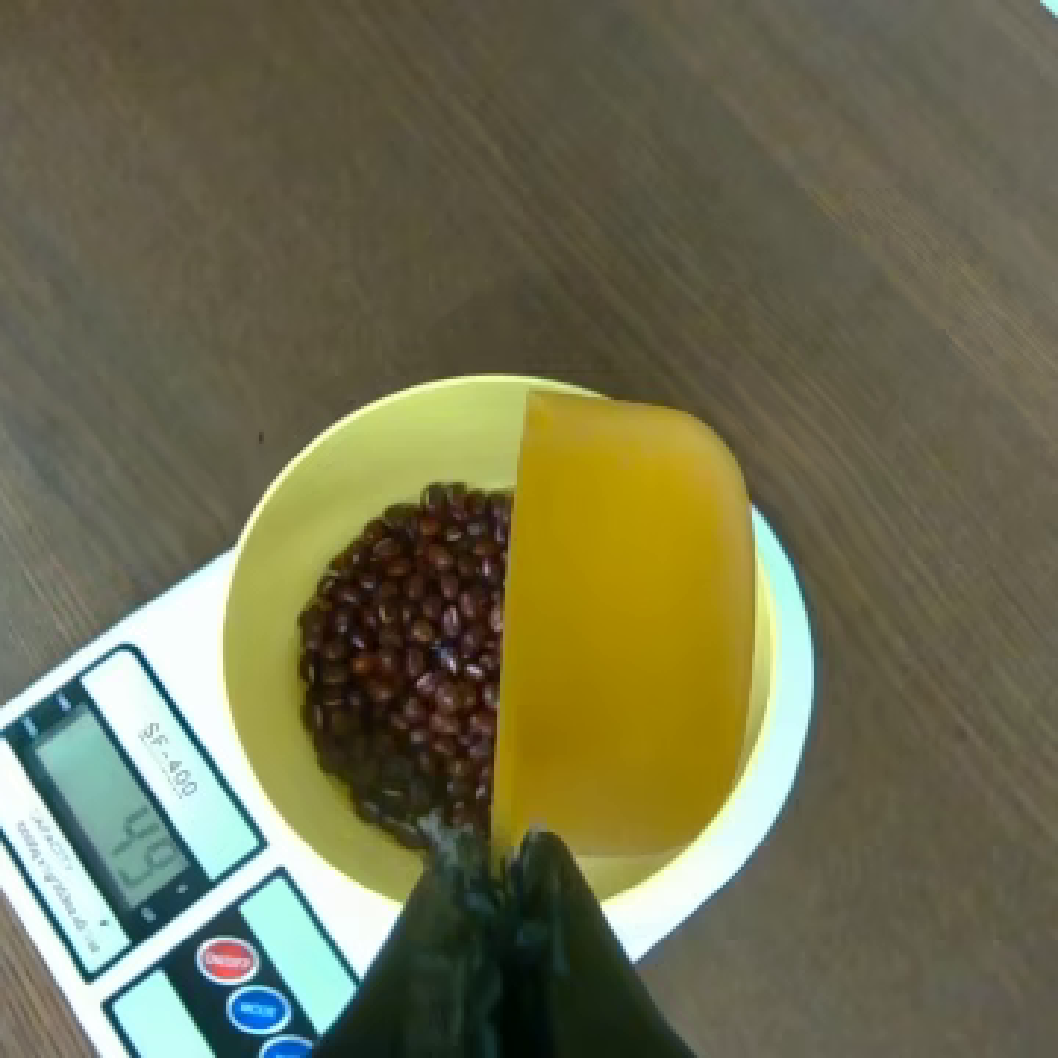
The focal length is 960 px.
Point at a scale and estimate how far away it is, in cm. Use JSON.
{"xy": [207, 936], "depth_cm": 23.8}
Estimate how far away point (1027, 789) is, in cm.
28.7
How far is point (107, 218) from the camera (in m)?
0.32
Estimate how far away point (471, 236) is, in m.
0.33
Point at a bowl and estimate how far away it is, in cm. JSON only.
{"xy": [442, 430], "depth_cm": 23.1}
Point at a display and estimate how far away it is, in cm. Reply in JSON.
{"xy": [116, 812], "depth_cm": 24.7}
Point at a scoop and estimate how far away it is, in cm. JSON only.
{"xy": [630, 524], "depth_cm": 11.4}
